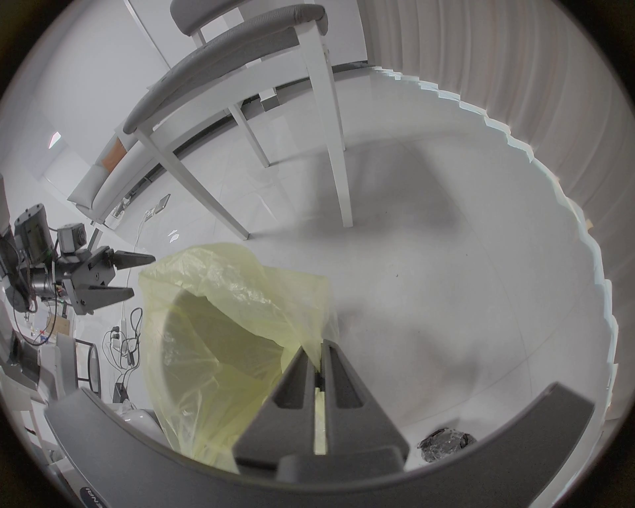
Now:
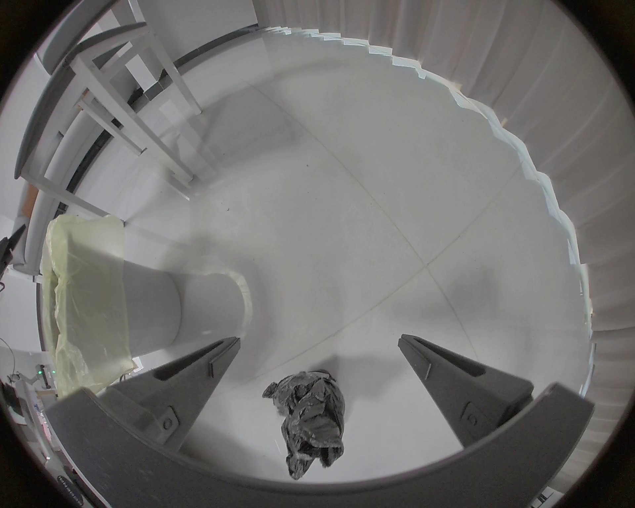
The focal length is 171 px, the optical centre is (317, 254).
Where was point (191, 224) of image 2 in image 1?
[353, 275]
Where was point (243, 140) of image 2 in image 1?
[405, 204]
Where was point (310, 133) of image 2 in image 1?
[466, 220]
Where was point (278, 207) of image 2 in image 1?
[445, 289]
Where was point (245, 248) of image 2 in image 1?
[412, 319]
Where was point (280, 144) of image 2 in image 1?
[443, 223]
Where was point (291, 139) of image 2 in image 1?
[452, 221]
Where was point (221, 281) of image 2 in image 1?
[383, 343]
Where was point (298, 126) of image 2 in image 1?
[455, 208]
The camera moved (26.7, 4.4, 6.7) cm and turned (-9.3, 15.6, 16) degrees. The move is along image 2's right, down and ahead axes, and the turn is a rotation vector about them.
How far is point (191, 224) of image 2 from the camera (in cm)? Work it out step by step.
Match in image 1: (353, 275)
Lens distortion: too large to triangulate
Estimated depth ≈ 33.9 cm
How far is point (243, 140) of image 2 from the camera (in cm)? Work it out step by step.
Match in image 1: (405, 204)
Lens distortion: too large to triangulate
Estimated depth ≈ 38.6 cm
